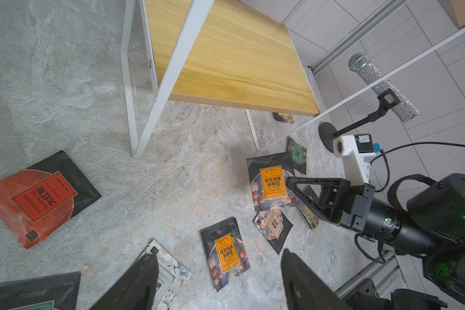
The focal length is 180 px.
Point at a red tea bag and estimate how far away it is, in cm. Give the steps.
Position in the image: (40, 199)
Edge pixels: (22, 170), (61, 224)
Apparent span = sqrt((61 - 22)^2 + (224 - 170)^2) = 67 px
Physical span: about 7.9 cm
Distance = focal length * physical span / apparent span = 180 * 7.9 / 67 = 21.2 cm
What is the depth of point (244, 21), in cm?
28.3
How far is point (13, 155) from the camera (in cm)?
22.3
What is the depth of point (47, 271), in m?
0.205
